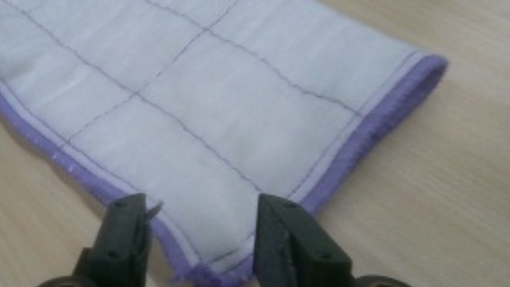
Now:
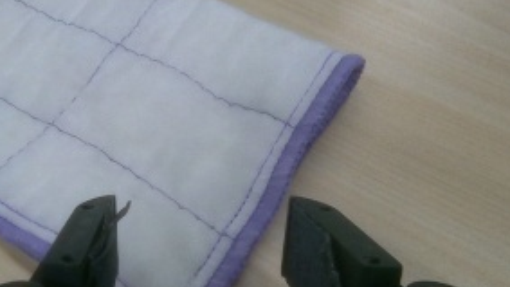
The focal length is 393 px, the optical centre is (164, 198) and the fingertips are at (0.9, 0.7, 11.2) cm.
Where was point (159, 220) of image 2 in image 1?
[222, 185]
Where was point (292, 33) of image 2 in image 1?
[376, 31]
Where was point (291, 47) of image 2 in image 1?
[372, 44]
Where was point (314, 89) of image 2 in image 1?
[390, 83]
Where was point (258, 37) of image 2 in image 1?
[341, 32]
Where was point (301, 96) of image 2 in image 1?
[376, 89]
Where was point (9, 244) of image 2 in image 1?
[84, 190]
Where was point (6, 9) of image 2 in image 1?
out of view
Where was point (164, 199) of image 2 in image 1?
[229, 168]
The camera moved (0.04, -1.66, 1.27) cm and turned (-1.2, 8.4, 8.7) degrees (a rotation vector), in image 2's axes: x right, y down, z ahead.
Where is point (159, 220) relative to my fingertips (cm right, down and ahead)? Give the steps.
In image 1: (222, 185)
Lens distortion: small
Without the rotation = (222, 185) rotated by (1.2, -8.4, -8.7) degrees = (161, 173)
Disparity in y = 173 - 220 = -47 px
Pixels from centre = 173 - 198 = -25 px
Depth = (focal length * move down - pixels from centre * move ahead) / disparity = (393 * (-1.66) - (-25) * 1.27) / (-47) = (-652.38 - (-31.75)) / (-47) = -620.63 / (-47) = 13.2 cm
Right of the camera = (x - centre x) * depth / focal length = (159 - 164) * 13.2 / 393 = -0.2 cm
Down from the camera = (y - centre y) * depth / focal length = (220 - 198) * 13.2 / 393 = 0.7 cm
Offset = (right, down, depth) - fingertips = (-0.2, 0.7, 13.2) - (0.9, 0.7, 11.2) = (-1.1, 0.0, 2.0) cm
Between the fingers? no
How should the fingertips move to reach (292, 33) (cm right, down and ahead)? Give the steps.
In image 1: (376, 31)
Lens distortion: small
Without the rotation = (376, 31) rotated by (1.2, -8.4, -8.7) degrees = (282, 7)
Disparity in y = 7 - 33 = -26 px
Pixels from centre = 7 - 198 = -191 px
Depth = (focal length * move down - pixels from centre * move ahead) / disparity = (393 * (-1.66) - (-191) * 1.27) / (-26) = (-652.38 - (-242.57)) / (-26) = -409.81 / (-26) = 15.8 cm
Right of the camera = (x - centre x) * depth / focal length = (292 - 164) * 15.8 / 393 = 5.1 cm
Down from the camera = (y - centre y) * depth / focal length = (33 - 198) * 15.8 / 393 = -6.6 cm
Offset = (right, down, depth) - fingertips = (5.1, -6.6, 15.8) - (0.9, 0.7, 11.2) = (4.2, -7.3, 4.6) cm
Between the fingers? no
